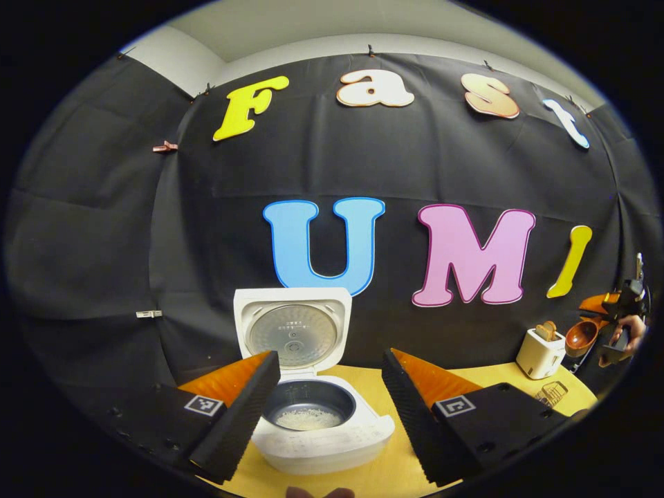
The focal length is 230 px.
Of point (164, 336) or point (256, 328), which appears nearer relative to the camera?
point (256, 328)

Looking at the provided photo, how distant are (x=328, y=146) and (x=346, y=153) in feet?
0.186

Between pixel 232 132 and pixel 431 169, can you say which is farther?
pixel 232 132

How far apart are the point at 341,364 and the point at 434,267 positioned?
51.0 cm

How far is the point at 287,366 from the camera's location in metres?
0.452

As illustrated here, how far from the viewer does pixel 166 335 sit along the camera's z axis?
618 millimetres

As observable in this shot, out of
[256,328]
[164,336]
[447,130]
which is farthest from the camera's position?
[164,336]

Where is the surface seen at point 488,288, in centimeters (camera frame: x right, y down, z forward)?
(44.5, 12.4, 50.6)

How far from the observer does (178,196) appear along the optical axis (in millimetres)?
695

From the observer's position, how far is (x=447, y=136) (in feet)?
1.563

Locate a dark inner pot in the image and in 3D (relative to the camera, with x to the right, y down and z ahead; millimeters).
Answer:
(313, 415), at (-45, 455, 391)

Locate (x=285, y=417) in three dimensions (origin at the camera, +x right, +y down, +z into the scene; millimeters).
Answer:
(-113, 455, 374)

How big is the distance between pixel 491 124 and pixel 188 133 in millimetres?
1119

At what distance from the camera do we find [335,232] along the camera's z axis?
59.0cm

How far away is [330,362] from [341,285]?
0.240 m

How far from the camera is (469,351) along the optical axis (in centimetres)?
55.9

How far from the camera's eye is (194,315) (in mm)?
708

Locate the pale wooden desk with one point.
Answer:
(388, 470)

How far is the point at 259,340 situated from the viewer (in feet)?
1.351
